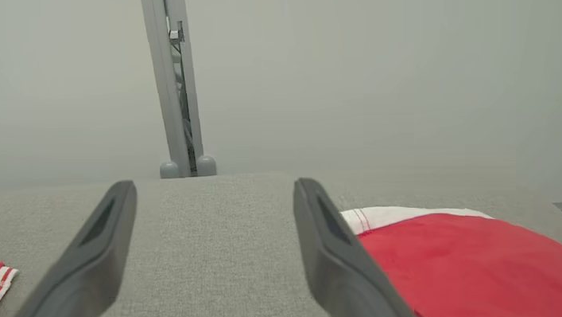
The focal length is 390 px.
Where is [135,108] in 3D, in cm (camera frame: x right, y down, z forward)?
(-27.0, -9.3, 69.9)

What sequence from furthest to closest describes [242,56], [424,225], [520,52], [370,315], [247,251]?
[520,52]
[242,56]
[247,251]
[424,225]
[370,315]

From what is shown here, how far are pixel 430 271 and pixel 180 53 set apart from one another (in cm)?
55.5

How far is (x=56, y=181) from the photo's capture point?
2.441 ft

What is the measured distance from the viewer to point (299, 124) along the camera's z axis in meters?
0.767

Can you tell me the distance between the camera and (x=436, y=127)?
801mm

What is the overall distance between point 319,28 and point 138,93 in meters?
0.335

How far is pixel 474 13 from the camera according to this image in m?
0.705

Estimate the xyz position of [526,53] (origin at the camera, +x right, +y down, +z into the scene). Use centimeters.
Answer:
(41.6, -18.0, 75.0)

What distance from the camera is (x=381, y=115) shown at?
77.5cm

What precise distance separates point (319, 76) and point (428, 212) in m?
0.440

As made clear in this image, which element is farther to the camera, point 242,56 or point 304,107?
point 304,107

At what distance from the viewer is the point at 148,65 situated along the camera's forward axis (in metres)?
0.667

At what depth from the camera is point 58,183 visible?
74.8cm

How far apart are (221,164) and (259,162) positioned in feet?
0.252

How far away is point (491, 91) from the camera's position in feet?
2.554

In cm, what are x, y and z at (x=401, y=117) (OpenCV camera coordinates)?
(21.7, -7.6, 78.2)

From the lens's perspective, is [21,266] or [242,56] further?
[242,56]

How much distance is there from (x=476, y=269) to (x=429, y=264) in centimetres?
2.6

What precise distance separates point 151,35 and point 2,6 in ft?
0.825

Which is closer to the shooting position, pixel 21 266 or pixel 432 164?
pixel 21 266

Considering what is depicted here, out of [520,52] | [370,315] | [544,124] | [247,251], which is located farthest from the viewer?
[544,124]

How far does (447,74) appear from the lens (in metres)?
0.751
